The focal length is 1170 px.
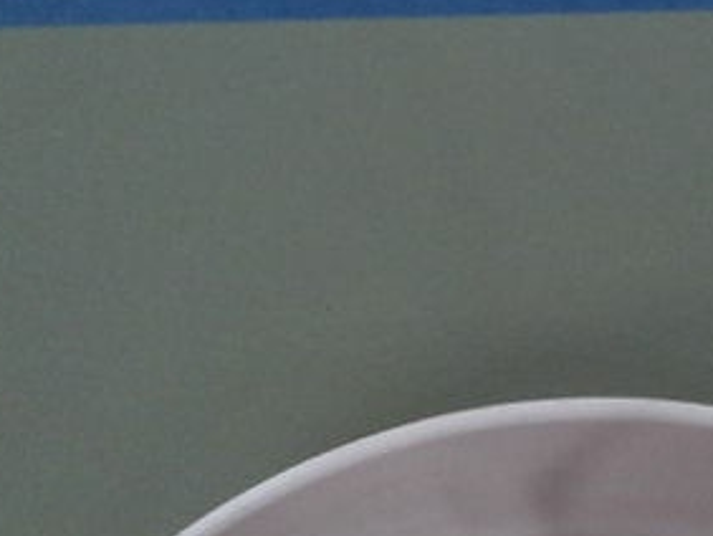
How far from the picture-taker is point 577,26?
0.193 m

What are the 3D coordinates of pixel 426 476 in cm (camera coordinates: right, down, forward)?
(1.0, 2.9, 16.1)

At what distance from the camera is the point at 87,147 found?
0.201m

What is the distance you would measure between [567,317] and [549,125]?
0.104 ft

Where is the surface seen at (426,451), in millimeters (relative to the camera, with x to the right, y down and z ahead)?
(9, 25, 158)

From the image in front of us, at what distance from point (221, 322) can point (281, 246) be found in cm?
1.6

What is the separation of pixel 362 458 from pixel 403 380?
0.031 metres

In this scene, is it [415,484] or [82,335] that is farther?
[82,335]

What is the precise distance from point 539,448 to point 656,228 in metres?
0.047

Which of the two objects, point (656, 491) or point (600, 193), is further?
point (600, 193)

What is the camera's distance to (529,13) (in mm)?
194

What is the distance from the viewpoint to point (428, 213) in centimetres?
19.1

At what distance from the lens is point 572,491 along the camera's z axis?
0.164 m

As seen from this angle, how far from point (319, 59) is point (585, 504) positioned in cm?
8.4

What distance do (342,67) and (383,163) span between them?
0.017 meters

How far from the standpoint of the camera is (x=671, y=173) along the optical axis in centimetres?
18.7

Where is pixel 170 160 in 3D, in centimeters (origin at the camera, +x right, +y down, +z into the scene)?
(-3.0, -1.7, 19.8)

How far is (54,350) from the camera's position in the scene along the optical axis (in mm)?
196

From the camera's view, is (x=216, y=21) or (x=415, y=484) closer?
(x=415, y=484)

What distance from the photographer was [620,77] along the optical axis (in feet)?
0.624

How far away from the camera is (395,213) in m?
0.192
